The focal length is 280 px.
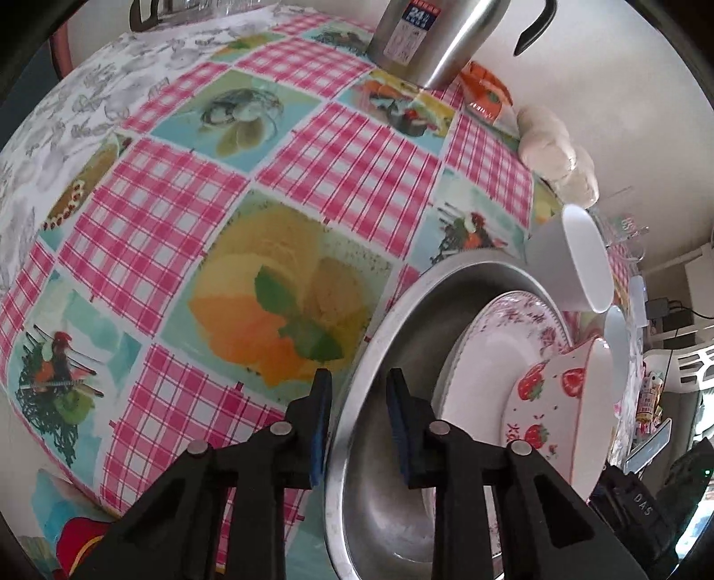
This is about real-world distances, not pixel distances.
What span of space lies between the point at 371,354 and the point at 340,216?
0.375ft

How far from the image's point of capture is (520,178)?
0.268 metres

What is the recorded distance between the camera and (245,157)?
0.557 ft

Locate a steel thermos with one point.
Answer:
(437, 40)

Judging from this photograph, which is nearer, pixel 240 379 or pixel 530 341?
pixel 240 379

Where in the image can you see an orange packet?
(486,93)

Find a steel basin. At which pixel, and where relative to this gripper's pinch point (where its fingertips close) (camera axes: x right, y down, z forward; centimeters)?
(393, 338), offset (1.5, -2.2, -2.2)

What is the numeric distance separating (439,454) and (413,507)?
0.306 ft

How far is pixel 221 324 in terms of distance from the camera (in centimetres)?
14.6

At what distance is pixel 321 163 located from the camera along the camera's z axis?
188 mm

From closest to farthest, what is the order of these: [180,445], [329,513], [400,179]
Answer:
[329,513], [180,445], [400,179]

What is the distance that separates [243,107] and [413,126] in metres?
0.164

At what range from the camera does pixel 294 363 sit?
0.155m

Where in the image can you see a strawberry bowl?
(554,401)

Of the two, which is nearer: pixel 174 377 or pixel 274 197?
pixel 174 377

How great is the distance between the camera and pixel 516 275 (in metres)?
0.152

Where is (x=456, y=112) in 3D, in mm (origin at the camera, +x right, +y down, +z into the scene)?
(126, -244, 263)

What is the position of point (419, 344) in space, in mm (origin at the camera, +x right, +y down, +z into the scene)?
(35, 21, 146)

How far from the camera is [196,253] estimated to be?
0.148 meters

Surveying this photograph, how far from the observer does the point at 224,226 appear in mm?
157

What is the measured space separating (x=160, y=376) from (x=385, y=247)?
0.170 metres

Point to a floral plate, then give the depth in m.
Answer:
(491,348), 0.163 m
